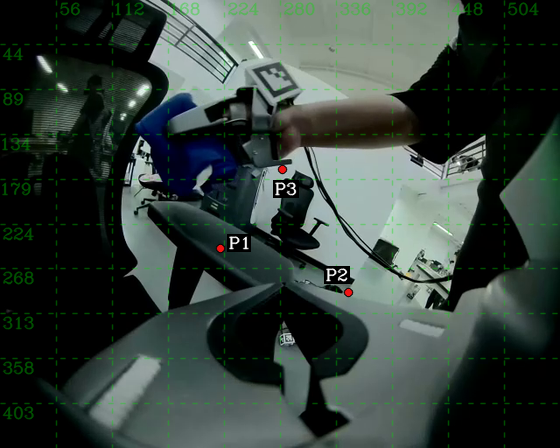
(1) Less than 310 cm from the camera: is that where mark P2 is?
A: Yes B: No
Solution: A
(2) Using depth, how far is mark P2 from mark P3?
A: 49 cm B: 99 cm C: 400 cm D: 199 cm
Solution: D
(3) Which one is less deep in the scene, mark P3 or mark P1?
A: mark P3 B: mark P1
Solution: B
